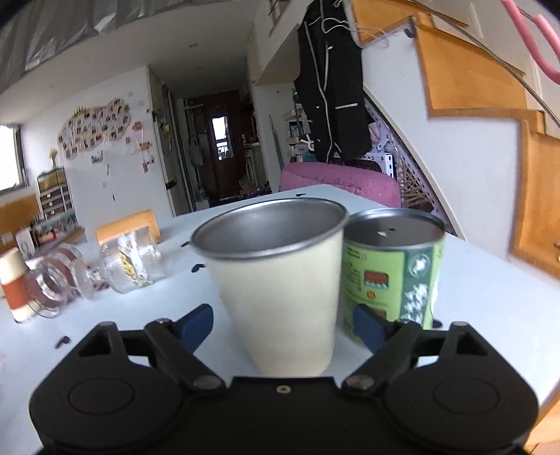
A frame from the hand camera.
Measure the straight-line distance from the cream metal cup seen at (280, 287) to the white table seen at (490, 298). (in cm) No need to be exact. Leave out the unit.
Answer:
20
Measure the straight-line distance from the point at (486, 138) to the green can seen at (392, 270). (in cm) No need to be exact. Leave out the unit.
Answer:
42
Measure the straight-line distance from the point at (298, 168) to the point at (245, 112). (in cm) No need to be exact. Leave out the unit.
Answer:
362
